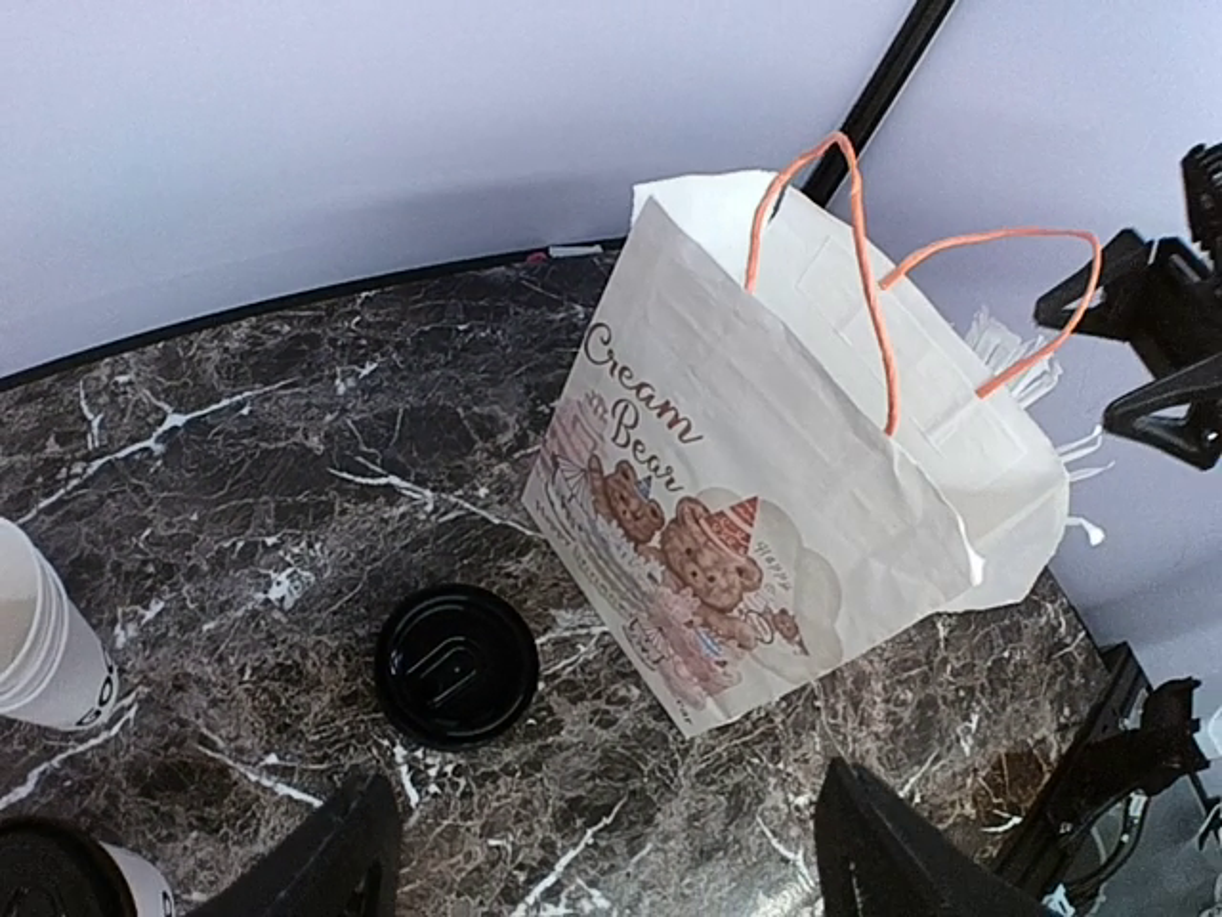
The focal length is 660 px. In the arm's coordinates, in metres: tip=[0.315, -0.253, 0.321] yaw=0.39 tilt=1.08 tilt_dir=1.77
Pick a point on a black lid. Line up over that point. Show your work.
Black lid: at (455, 663)
Going straight down, the gripper lands at: (435, 849)
Offset right in the image ~ -0.001 m
Offset up in the image ~ 0.103 m
Image right, in the arm's axes = (cos(yaw), sin(yaw)) = (cos(0.39), sin(0.39)) = (0.925, 0.380)
Image up, in the arm's axes = (-sin(yaw), cos(yaw)) = (-0.380, 0.925)
Move = offset right * image right + offset up * image up = -0.001 * (0.925, 0.380) + 0.103 * (-0.380, 0.925) = (-0.040, 0.095) m
Goal = tip + move = (0.315, -0.253) + (-0.040, 0.095) = (0.275, -0.158) m
Distance to move = sqrt((-0.040)**2 + 0.095**2) = 0.103 m
Lined up before the move (within 0.02 m)? 0.103 >= 0.02, so no
